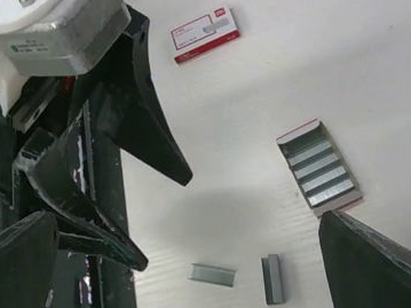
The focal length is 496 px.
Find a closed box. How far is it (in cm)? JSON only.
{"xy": [205, 33], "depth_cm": 48.2}
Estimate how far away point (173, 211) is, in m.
0.435
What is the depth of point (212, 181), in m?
0.433
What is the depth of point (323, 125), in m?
0.410
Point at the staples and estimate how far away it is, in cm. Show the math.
Pixel: (272, 278)
Opposite edges: (270, 254), (275, 304)
Span in the image = sqrt((275 - 270)**2 + (304 - 254)**2) = 50 px
True span ~ 3.7 cm
Depth = focal length * true span / span in the image = 496 * 3.7 / 50 = 36.7 cm
